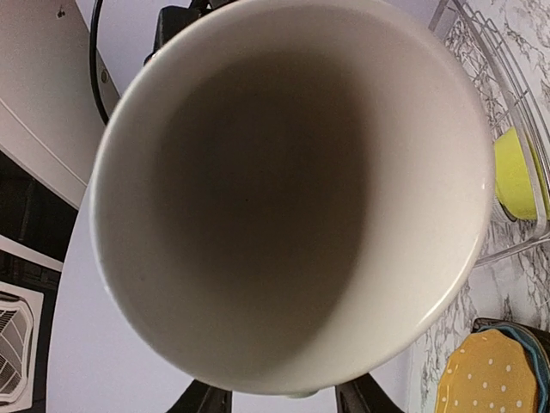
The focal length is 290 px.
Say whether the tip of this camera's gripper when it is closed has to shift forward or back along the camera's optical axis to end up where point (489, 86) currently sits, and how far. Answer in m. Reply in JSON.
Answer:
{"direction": "forward", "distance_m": 0.287}

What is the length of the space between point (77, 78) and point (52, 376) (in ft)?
6.195

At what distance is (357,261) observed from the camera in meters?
0.084

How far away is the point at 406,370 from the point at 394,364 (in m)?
0.035

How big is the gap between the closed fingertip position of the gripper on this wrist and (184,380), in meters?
0.625

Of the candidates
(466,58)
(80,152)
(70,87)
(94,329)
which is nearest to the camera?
(466,58)

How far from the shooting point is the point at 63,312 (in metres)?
0.610

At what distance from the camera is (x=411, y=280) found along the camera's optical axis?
69 millimetres

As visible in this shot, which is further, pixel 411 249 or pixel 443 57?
pixel 411 249

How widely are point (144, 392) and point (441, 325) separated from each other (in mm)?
681

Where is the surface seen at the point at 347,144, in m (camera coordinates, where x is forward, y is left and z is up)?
(0.088, -0.021, 0.021)

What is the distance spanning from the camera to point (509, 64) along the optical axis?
318 mm

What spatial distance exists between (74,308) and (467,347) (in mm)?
871

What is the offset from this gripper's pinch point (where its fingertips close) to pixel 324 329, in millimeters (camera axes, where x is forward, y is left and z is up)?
(-20, -11, 22)

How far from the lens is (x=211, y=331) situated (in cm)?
6.4

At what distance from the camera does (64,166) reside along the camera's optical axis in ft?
5.747

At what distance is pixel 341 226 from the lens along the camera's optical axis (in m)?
0.093

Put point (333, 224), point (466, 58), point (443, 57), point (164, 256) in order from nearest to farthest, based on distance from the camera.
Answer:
point (443, 57) → point (164, 256) → point (333, 224) → point (466, 58)

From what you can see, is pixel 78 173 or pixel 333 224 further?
pixel 78 173

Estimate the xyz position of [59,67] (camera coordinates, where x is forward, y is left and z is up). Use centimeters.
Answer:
(133.1, 141.8, 93.1)

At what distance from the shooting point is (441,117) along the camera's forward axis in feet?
0.181

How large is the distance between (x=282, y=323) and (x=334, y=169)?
5.2 centimetres

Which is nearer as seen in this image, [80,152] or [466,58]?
[466,58]

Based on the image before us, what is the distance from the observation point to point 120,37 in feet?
2.112

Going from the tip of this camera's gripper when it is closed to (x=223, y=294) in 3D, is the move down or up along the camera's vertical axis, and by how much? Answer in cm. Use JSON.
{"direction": "up", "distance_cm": 3.0}

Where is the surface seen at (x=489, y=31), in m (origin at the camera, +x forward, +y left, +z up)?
(0.354, -0.372, 0.322)

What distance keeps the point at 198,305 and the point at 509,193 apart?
1.006 ft
